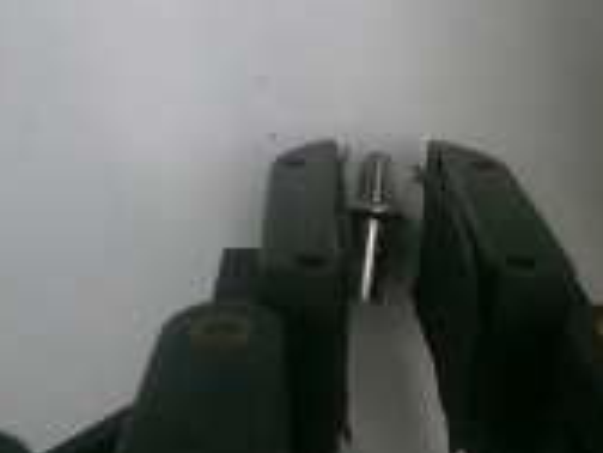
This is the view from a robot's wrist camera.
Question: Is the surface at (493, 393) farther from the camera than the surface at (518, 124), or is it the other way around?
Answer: The surface at (518, 124)

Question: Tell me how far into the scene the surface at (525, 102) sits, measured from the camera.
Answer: 10.8 cm

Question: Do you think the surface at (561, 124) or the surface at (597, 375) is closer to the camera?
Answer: The surface at (597, 375)

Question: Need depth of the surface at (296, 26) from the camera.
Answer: 10.7 cm

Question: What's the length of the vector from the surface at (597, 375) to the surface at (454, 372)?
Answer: 2.0 cm

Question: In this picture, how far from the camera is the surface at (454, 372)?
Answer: 8.1 cm

